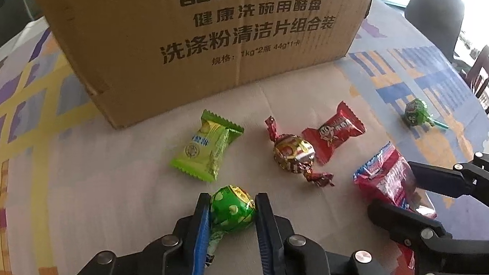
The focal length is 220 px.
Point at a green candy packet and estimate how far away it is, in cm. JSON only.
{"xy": [200, 157], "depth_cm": 13.1}
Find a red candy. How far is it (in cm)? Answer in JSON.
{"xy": [343, 125], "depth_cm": 13.6}
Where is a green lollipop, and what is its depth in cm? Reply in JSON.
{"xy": [417, 114], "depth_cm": 14.4}
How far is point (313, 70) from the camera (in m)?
0.185
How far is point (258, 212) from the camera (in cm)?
10.0
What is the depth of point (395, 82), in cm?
18.7
